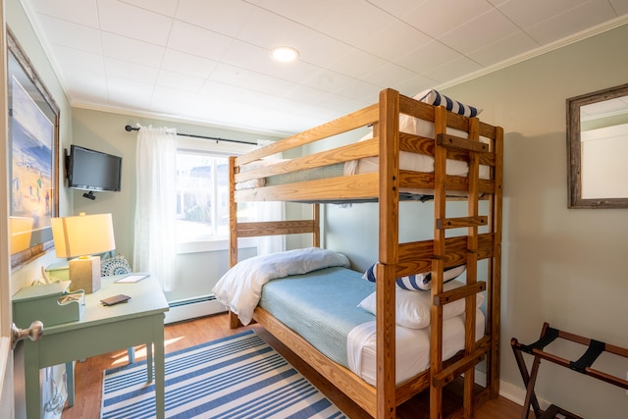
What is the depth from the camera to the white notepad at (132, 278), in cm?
211.5
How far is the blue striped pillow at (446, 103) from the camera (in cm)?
150.7
